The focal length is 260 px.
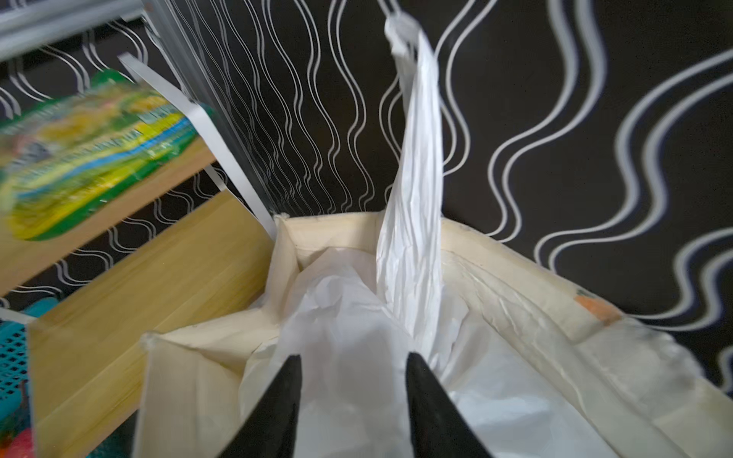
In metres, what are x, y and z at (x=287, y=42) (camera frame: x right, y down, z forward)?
(-0.055, -0.141, 0.214)

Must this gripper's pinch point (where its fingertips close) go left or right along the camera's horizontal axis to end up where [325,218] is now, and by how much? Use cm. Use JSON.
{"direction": "left", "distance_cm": 2.0}

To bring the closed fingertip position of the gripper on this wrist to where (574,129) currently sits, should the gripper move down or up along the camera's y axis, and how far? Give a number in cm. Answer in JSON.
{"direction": "up", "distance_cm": 8.7}

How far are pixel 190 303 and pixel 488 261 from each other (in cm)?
32.9

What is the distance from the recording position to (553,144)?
117mm

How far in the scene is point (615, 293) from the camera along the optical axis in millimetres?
140

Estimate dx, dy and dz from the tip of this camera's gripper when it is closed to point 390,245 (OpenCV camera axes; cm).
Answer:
(2.2, -3.8, 4.8)

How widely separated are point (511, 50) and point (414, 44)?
0.05 meters

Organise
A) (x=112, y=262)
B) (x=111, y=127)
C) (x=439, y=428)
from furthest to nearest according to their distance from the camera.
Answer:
1. (x=112, y=262)
2. (x=111, y=127)
3. (x=439, y=428)

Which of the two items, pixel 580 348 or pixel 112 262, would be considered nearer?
pixel 580 348

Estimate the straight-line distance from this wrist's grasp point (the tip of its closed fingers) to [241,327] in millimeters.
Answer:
83

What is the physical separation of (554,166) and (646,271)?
2.52 inches

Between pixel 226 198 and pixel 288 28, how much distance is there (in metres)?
0.28

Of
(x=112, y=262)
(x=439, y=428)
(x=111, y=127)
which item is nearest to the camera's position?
(x=439, y=428)

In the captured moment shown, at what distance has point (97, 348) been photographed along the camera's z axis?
29.4 centimetres

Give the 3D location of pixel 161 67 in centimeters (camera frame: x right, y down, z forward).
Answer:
(-30.7, -23.3, 40.9)

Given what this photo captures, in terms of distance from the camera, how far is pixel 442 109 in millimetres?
147

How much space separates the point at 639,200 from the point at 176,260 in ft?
1.45

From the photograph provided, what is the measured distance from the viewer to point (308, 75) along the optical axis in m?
0.22

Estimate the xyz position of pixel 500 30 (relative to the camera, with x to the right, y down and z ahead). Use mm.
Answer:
(61, -75, 106)

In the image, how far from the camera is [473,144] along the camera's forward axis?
0.15m

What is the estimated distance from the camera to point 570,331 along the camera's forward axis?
0.16 metres

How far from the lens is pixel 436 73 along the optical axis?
0.13m

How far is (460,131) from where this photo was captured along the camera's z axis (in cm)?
14.8

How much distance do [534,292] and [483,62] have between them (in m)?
0.14

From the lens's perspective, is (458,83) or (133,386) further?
(133,386)

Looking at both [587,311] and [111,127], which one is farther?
[111,127]
